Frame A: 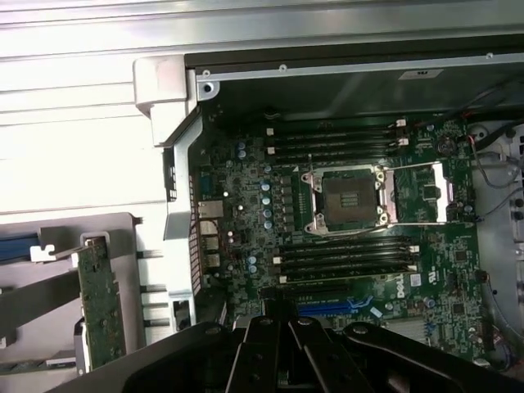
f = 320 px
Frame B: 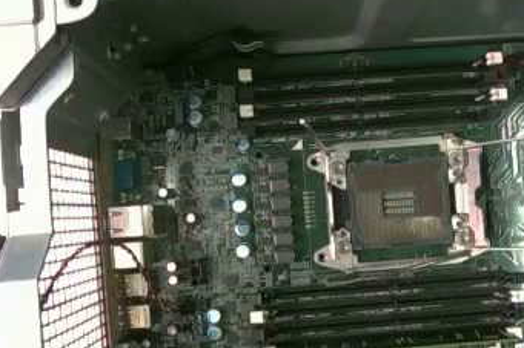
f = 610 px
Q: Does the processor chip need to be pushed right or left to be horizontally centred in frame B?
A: left
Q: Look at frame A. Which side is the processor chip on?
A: right
